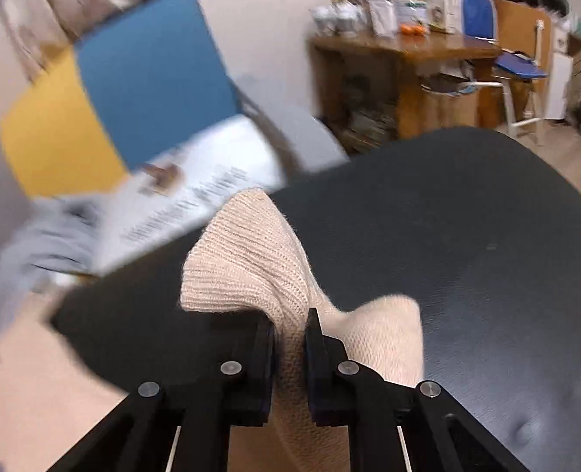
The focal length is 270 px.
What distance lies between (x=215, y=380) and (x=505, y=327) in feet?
0.642

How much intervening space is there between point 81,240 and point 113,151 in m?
0.263

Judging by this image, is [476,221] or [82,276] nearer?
[476,221]

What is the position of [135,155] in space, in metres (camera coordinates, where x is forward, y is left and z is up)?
(0.639, 0.435, 0.229)

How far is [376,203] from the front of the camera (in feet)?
0.801

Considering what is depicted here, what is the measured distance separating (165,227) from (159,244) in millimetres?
204

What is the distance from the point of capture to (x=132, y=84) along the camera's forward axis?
1.753 ft

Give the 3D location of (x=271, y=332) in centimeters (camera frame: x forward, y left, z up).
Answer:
(9.6, 0.7, -3.6)

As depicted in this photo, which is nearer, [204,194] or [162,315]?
[162,315]

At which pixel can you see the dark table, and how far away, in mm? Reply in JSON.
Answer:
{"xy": [482, 244], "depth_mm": 187}

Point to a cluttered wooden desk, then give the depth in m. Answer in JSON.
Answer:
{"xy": [408, 48], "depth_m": 0.517}

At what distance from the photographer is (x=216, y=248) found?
120 mm

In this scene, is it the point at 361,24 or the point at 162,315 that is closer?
the point at 162,315

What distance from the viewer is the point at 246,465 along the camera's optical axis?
12.3 cm

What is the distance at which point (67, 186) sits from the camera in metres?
0.599

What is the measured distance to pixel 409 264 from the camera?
196 millimetres

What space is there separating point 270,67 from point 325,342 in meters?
1.046

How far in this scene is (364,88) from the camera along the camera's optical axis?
0.920 m

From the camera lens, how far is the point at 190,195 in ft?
1.538
